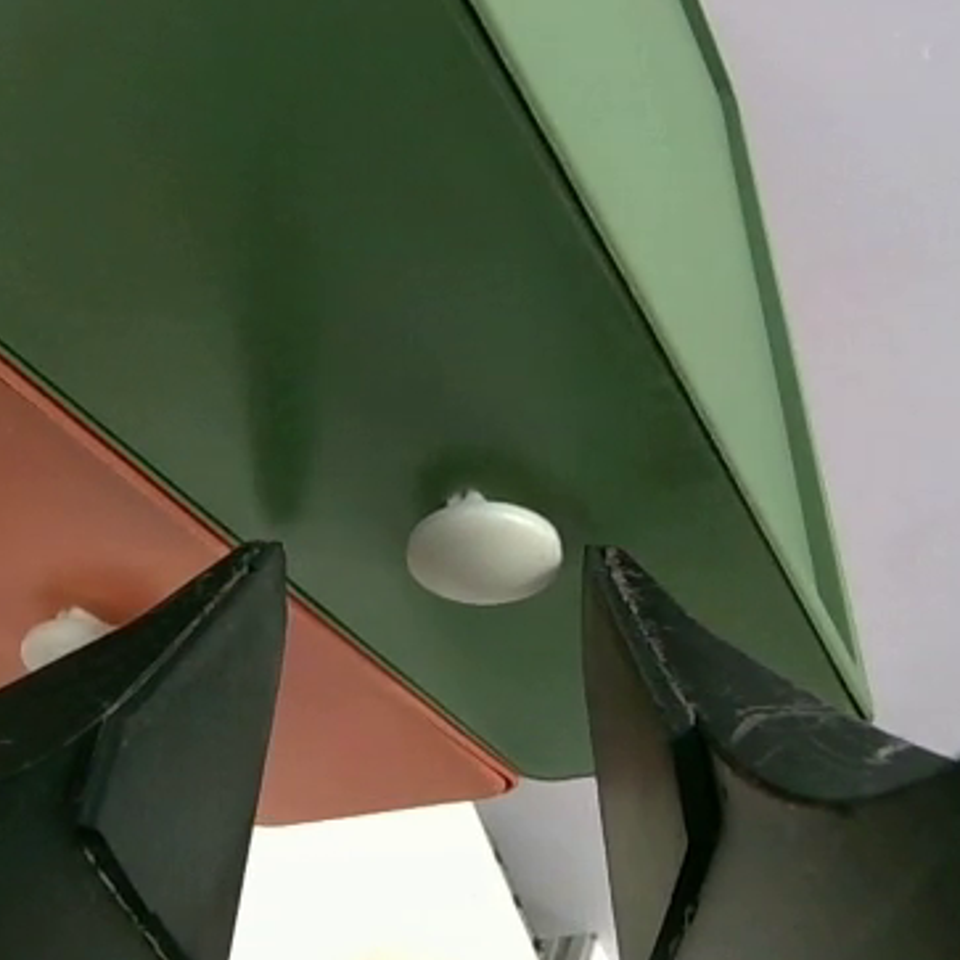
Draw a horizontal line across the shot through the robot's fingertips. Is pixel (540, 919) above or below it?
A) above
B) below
B
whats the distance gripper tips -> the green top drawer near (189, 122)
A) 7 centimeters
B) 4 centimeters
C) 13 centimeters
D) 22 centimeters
A
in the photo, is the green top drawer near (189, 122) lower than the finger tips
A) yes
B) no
B
